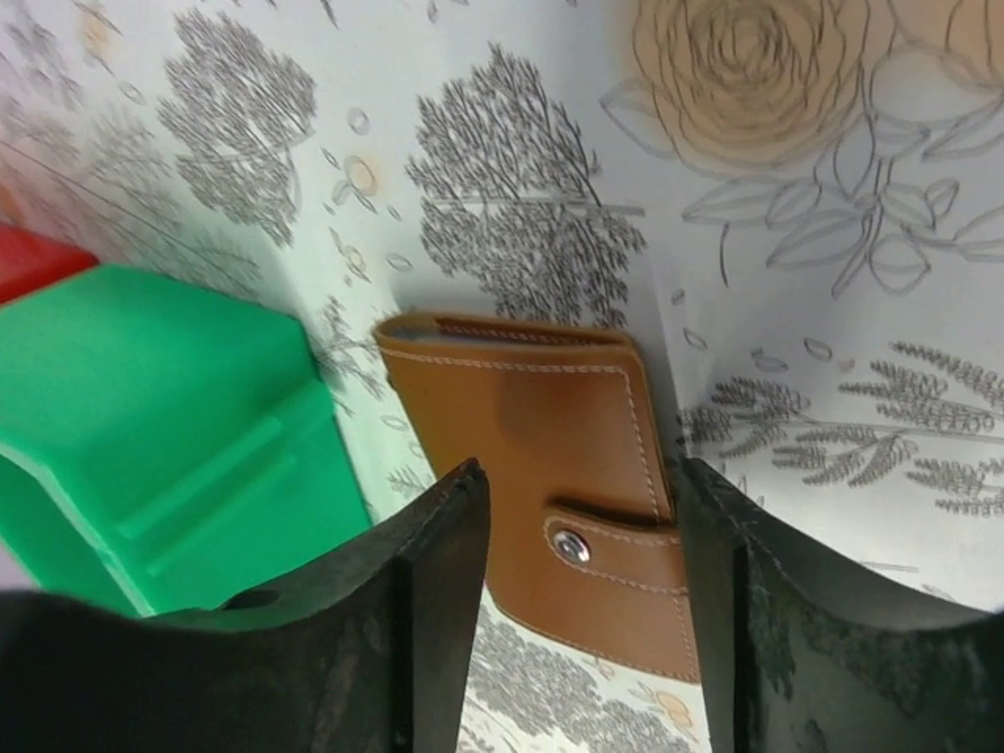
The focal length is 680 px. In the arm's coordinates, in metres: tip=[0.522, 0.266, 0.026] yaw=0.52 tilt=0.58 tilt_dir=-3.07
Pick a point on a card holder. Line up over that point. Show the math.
Card holder: pixel (523, 392)
Going straight down, the gripper lands at: (590, 459)
Gap right in the image ≈ -0.017 m
Gap up in the image ≈ 0.013 m
Image right, in the arm's axes = (cos(yaw), sin(yaw)) = (cos(0.52), sin(0.52)) = (0.868, 0.497)
Image up, in the arm's axes = (-sin(yaw), cos(yaw)) = (-0.497, 0.868)
Move = gap right * image right + gap up * image up = -0.017 * (0.868, 0.497) + 0.013 * (-0.497, 0.868) = (-0.021, 0.003) m
Target = tip + move = (0.522, 0.266) + (-0.021, 0.003) = (0.501, 0.269) m
Distance to move = sqrt((-0.021)^2 + 0.003^2) = 0.021 m
Lined up to begin with (within 0.02 m)? 0.021 >= 0.02, so no
